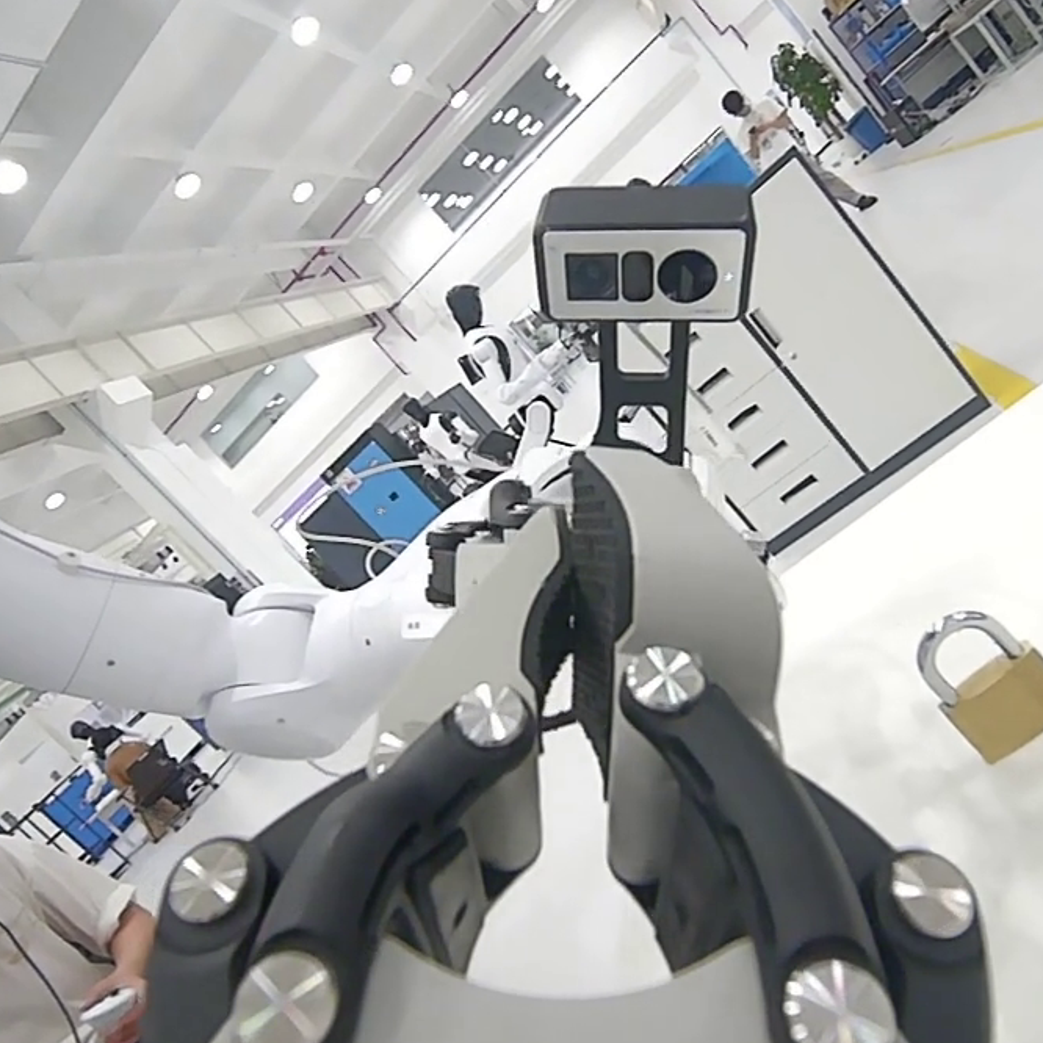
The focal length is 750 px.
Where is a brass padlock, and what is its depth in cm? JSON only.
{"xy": [1018, 692], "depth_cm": 29.9}
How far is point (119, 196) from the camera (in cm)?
458.6
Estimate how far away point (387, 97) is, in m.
6.070
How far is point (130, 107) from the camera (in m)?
4.136
